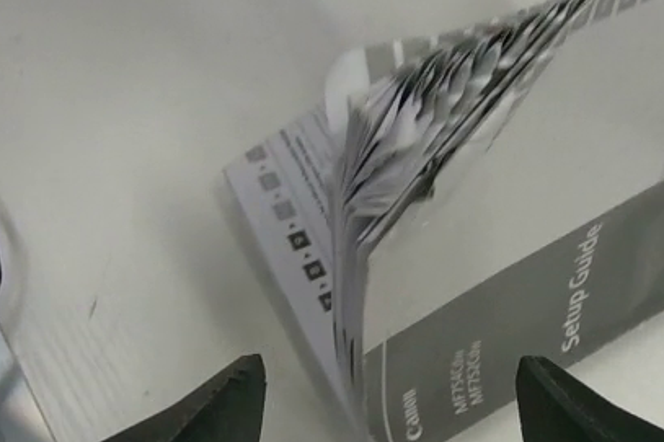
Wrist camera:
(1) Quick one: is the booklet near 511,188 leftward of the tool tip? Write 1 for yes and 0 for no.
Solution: 0
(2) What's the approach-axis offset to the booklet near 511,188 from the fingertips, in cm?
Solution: 4.8 centimetres
